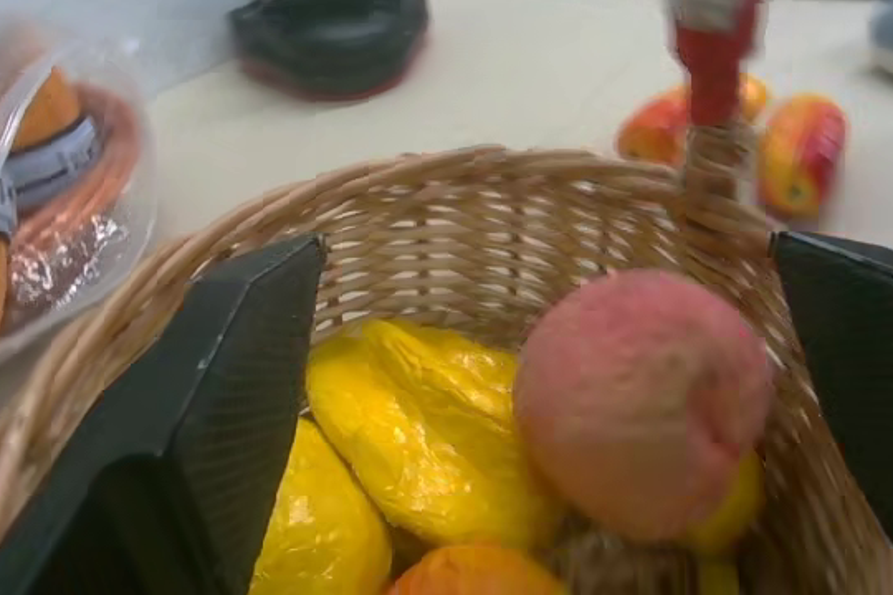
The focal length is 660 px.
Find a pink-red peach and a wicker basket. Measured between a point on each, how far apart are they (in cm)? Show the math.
Pink-red peach: at (642, 399), depth ≈ 15.2 cm
Wicker basket: at (442, 207), depth ≈ 23.2 cm
Difference in the image plane ≈ 6.7 cm
Depth difference = 23.2 - 15.2 = 8.0 cm
Straight-line distance = √(difference in the image plane² + depth difference²) = √(6.7² + 8.0²) = 10.4 cm
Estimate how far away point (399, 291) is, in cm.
24.5
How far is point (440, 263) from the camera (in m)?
0.243
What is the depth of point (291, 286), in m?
0.088
